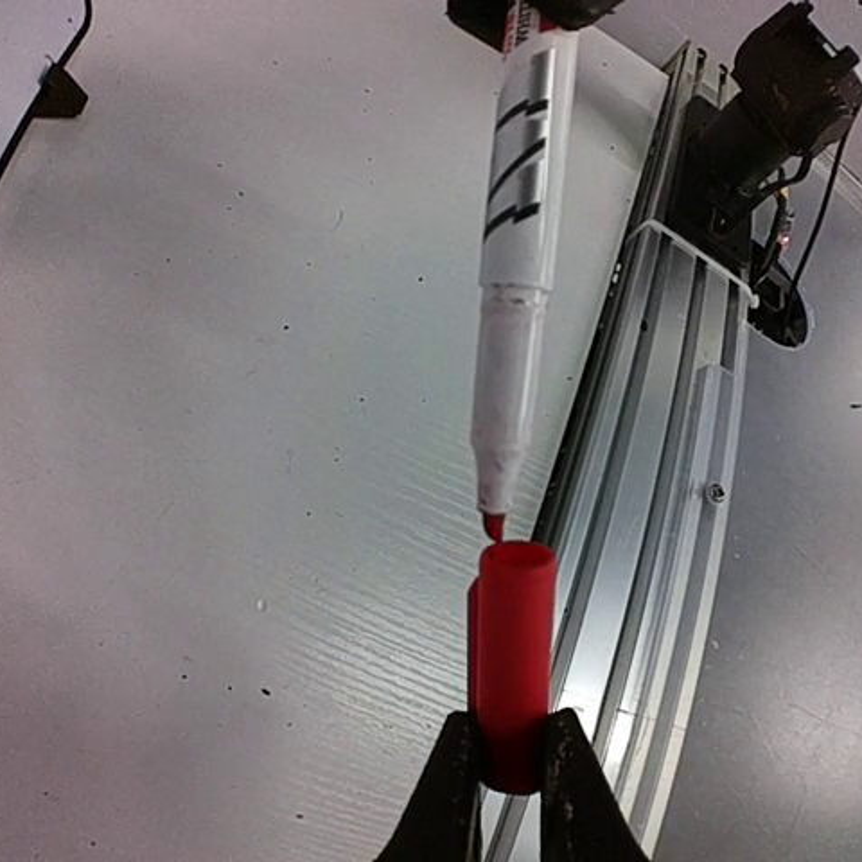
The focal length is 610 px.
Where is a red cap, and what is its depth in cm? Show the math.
Location: (512, 629)
Edge pixels: (468, 665), (551, 670)
Size in pixels = sqrt((551 - 468)^2 + (670 - 665)^2) = 83 px
Actual size: about 1.2 cm
Distance = focal length * actual size / size in pixels = 610 * 1.2 / 83 = 8.8 cm
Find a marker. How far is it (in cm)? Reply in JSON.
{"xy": [525, 196], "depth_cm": 7.3}
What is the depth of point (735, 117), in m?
0.39
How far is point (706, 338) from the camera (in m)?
0.37
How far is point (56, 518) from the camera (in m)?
0.18
